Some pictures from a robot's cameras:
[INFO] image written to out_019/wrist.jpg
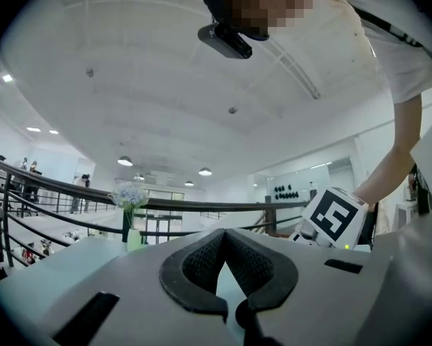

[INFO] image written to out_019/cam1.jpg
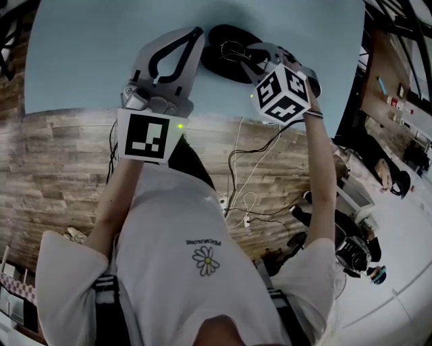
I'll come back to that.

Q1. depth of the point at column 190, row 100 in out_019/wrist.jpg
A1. Roughly 2.70 metres

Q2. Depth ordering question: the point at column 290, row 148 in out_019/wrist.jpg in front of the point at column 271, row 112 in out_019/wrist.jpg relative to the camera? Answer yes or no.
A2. Yes

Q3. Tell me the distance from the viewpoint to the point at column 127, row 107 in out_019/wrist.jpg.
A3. Roughly 2.53 metres

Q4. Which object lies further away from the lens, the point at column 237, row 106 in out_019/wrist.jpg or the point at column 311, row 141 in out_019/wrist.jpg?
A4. The point at column 237, row 106 in out_019/wrist.jpg

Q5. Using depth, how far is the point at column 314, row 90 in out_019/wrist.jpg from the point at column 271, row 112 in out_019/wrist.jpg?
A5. Roughly 1.39 metres

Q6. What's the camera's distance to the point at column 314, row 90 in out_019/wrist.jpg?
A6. Roughly 1.83 metres

